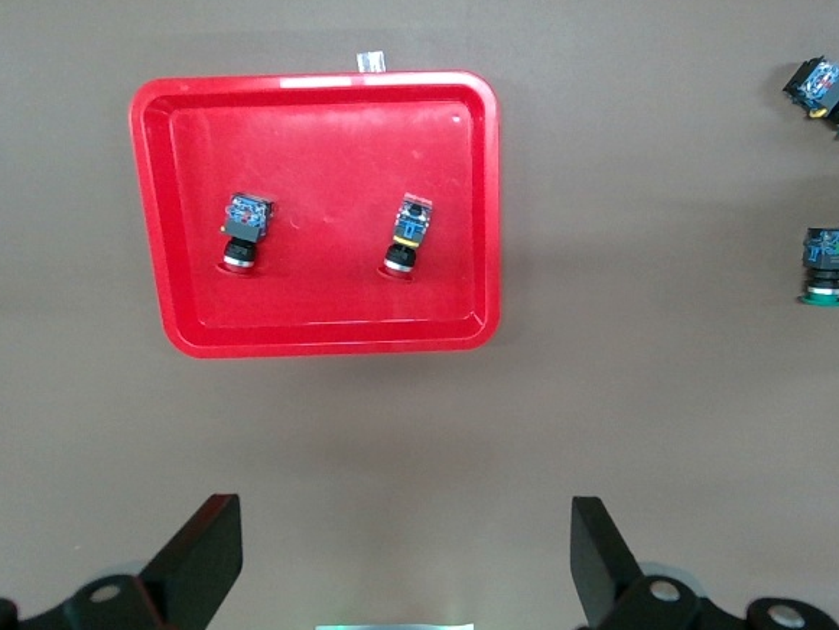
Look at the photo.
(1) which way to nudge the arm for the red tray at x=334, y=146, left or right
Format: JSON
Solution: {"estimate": "left"}
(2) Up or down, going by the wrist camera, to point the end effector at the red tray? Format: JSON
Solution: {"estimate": "up"}
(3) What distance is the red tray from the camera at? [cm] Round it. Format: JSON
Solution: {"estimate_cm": 53}
